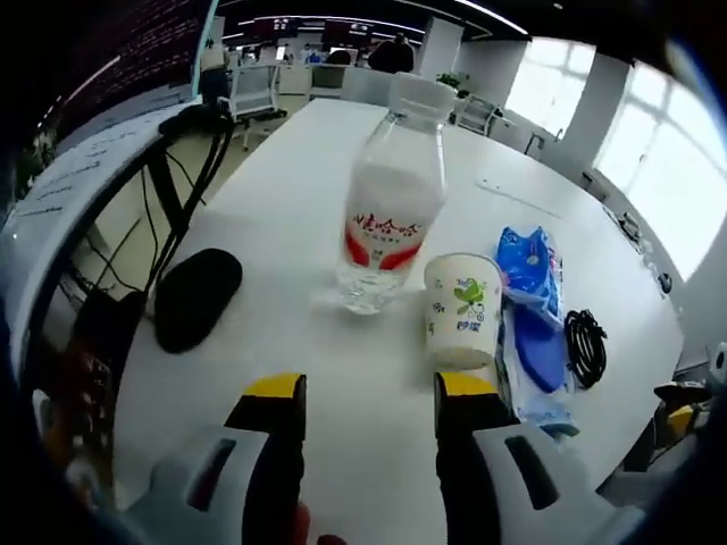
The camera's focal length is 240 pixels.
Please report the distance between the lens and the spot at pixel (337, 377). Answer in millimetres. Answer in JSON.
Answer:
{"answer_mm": 162}
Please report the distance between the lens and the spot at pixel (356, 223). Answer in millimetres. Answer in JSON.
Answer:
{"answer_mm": 128}
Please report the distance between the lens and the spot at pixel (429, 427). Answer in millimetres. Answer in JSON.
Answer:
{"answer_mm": 147}
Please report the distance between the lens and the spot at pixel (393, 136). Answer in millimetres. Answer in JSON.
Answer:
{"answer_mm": 100}
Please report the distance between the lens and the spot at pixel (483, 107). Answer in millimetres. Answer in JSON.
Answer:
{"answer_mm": 2494}
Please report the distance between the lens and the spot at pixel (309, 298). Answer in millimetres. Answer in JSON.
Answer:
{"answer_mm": 201}
